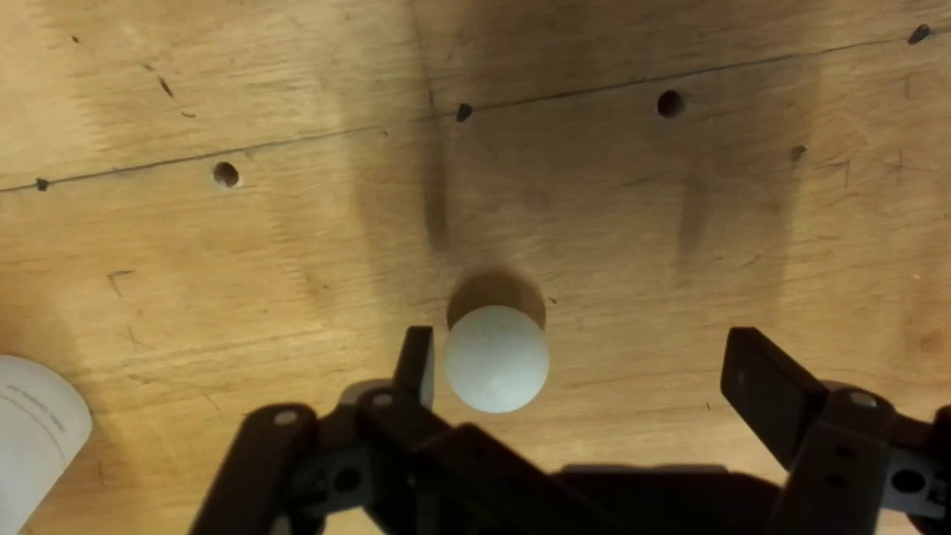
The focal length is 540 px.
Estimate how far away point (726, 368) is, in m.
0.161
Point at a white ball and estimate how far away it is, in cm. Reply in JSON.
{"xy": [496, 348], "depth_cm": 18.7}
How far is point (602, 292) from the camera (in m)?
0.217
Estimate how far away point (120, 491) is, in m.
0.272
